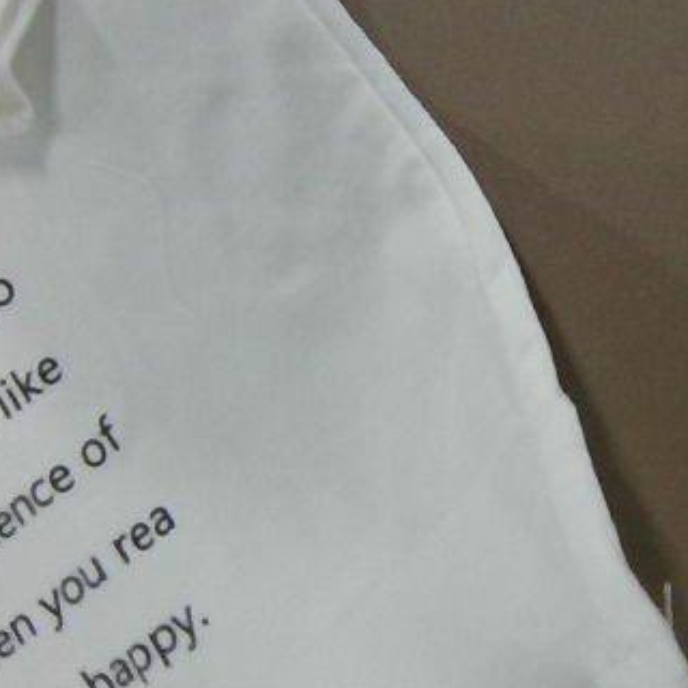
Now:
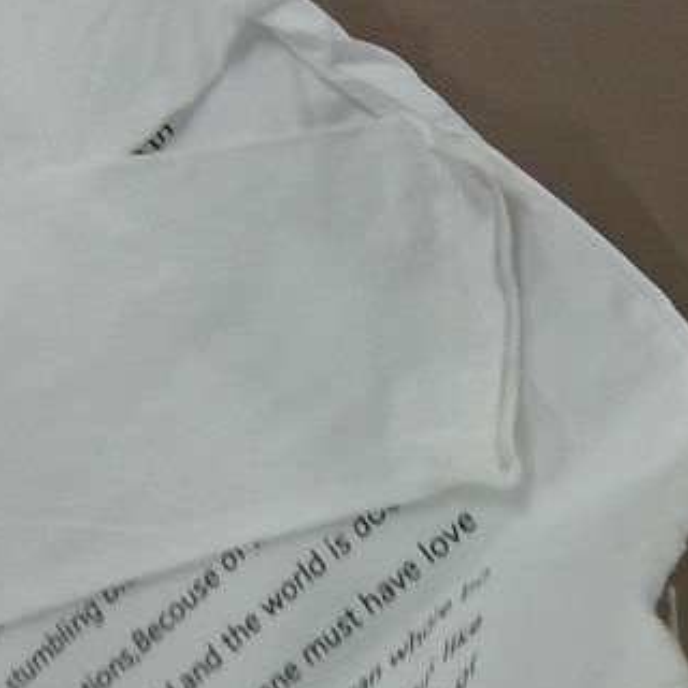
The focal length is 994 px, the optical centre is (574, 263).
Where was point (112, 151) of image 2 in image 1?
out of view
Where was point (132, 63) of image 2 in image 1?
out of view
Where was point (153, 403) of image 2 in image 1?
out of view
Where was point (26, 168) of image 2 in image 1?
out of view
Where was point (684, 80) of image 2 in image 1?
out of view
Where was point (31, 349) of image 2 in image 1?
out of view
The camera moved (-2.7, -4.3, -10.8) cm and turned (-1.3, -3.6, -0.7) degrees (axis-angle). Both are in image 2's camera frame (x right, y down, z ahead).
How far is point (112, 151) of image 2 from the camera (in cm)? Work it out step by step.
Same point in image 1: out of view, so can't triangulate
Depth ≈ 36.8 cm
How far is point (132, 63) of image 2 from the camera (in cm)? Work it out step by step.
Same point in image 1: out of view, so can't triangulate
Depth ≈ 36.6 cm
